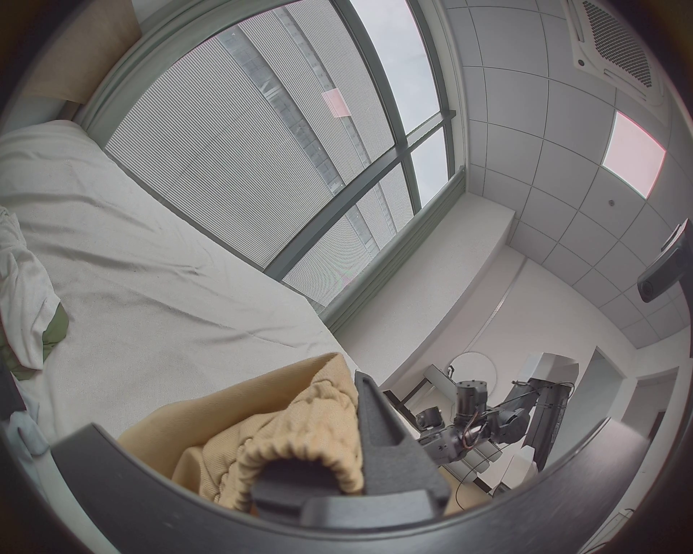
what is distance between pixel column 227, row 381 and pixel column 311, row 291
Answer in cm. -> 136.6
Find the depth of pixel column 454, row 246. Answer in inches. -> 79.1
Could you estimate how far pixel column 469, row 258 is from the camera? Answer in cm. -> 188.0
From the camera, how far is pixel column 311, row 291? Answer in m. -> 1.693
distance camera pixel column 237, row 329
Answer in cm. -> 51.1
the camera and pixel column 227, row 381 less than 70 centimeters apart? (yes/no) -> Yes.
